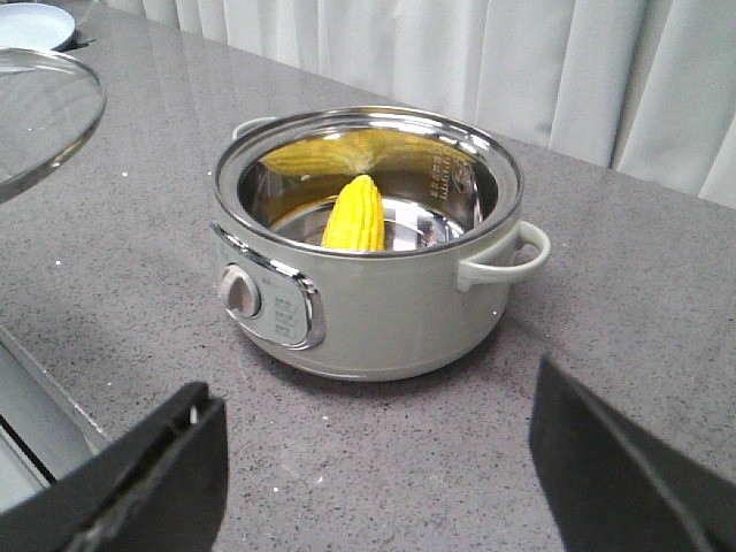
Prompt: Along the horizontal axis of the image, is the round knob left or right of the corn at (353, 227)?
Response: left

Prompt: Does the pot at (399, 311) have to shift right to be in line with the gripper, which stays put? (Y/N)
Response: N

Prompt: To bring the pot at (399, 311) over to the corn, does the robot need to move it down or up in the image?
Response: up

